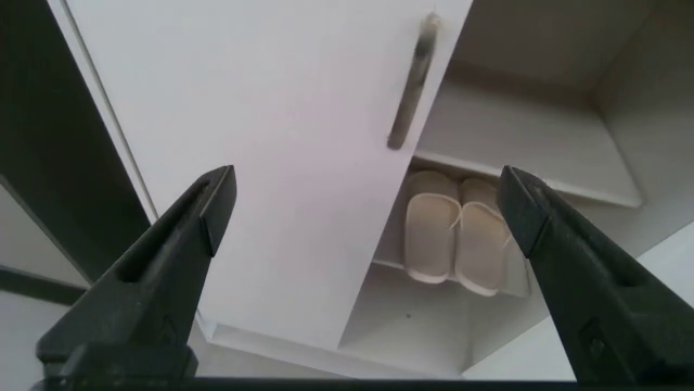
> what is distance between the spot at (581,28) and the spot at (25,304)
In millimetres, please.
1256mm
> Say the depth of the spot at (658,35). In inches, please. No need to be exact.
17in
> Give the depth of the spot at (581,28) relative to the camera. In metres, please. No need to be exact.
0.51m
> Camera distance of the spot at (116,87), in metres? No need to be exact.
0.31m
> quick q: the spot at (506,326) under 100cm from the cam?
yes
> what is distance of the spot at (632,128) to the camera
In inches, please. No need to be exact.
17in
